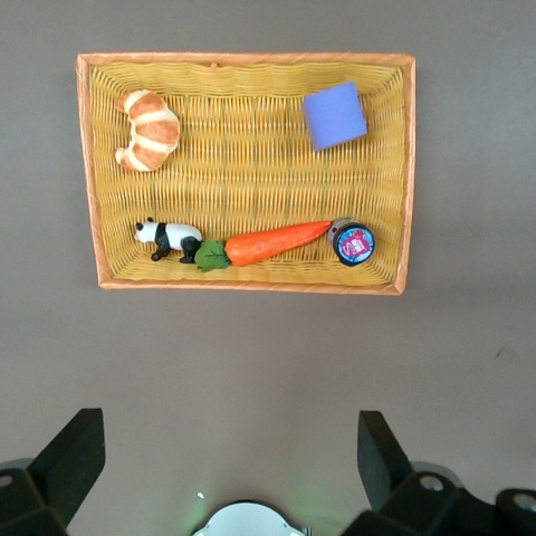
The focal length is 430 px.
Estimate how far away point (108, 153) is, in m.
0.56
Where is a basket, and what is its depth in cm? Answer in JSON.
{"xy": [246, 172], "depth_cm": 58.1}
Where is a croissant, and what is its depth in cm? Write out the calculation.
Position in the image: (154, 122)
Edges: (147, 91), (147, 171)
Size in the image = 171 - 91 = 80 px
Physical size ~ 9.7 cm
Depth = focal length * physical size / size in the image = 430 * 9.7 / 80 = 52.1 cm
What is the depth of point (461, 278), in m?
0.60
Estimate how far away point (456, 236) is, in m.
0.59
